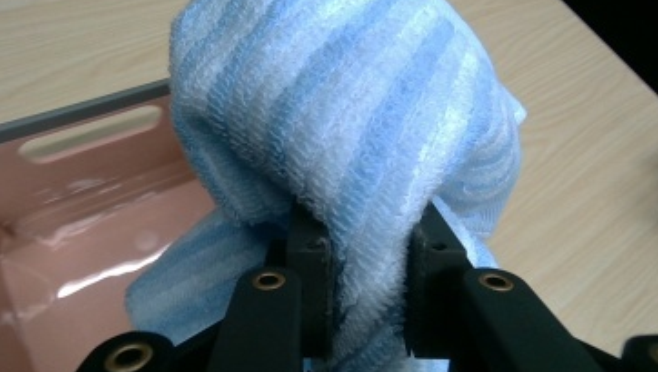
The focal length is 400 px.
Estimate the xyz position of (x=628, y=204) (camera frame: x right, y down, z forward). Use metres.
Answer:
(0.319, 0.020, 0.423)

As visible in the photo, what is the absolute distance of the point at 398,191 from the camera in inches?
3.31

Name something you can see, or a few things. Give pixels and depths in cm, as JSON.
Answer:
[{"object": "pink bin", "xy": [48, 238], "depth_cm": 27.3}]

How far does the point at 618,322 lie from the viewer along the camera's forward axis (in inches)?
13.88

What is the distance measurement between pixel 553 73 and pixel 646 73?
1.023 feet

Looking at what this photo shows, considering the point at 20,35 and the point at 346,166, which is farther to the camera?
the point at 20,35

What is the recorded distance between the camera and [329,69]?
91mm

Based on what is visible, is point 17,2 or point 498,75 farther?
point 498,75

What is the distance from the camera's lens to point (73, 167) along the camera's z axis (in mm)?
260

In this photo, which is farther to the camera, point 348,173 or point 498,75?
point 498,75

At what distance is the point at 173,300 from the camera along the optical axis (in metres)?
0.111

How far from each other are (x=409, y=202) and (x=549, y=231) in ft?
1.174

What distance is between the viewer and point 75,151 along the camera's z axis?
252mm

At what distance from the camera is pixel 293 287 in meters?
0.069

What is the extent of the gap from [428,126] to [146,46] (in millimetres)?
360

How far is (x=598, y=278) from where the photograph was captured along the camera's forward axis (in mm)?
369

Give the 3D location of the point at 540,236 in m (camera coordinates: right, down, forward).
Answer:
(0.201, 0.049, 0.375)

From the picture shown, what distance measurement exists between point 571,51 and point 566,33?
0.112 ft
